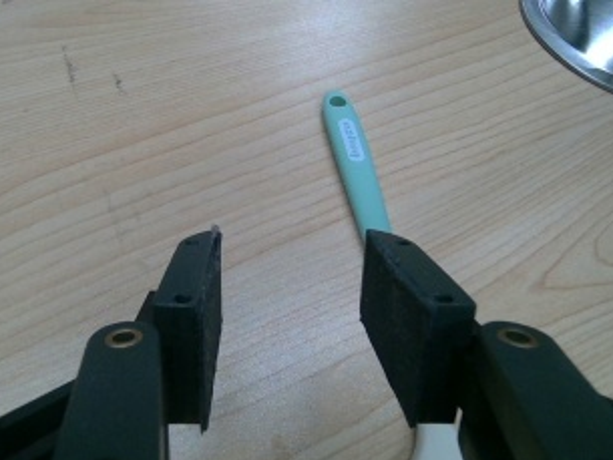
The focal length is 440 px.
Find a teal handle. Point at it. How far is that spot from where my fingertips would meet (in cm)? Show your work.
Where the fingertips would meet: pixel (287, 266), depth ≈ 11.2 cm
Teal handle: pixel (352, 153), depth ≈ 18.0 cm
Ahead = object depth - fingertip depth = 18.0 - 11.2 = 6.8 cm
Right of the fingertips ≈ 3.4 cm
Down from the fingertips ≈ -4.2 cm
Total distance = √(ahead² + right² + down²) = √(6.8² + 3.4² + (-4.2)²) = 8.7 cm
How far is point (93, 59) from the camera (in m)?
0.22
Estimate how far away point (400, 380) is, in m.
0.08
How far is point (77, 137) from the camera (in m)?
0.19
